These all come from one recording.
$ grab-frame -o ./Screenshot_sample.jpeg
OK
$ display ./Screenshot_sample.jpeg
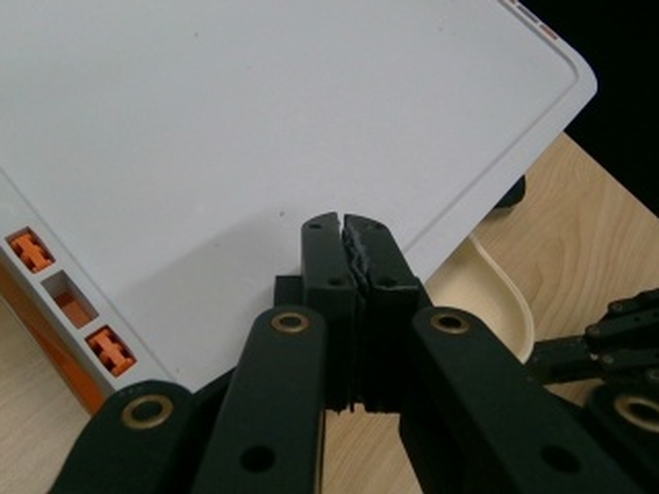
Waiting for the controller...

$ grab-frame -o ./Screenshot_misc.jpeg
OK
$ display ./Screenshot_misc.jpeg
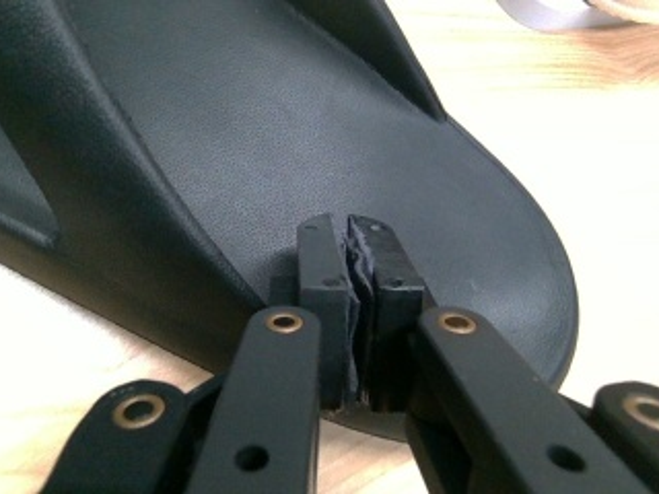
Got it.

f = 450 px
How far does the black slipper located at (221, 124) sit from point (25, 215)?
Measured in 3D, the distance from point (25, 215) to the black slipper located at (221, 124) is 5.4 cm.
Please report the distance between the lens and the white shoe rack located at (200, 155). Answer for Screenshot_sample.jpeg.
Looking through the camera, the white shoe rack located at (200, 155) is about 11.6 cm away.
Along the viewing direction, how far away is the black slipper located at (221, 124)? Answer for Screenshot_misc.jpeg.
The black slipper located at (221, 124) has a depth from the camera of 12.0 cm.
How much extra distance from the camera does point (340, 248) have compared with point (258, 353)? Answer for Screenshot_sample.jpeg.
The range offset of point (340, 248) beyond point (258, 353) is 2.6 cm.
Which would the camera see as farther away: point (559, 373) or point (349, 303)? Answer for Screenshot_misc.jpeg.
Looking at point (559, 373) and point (349, 303), the one further back is point (559, 373).
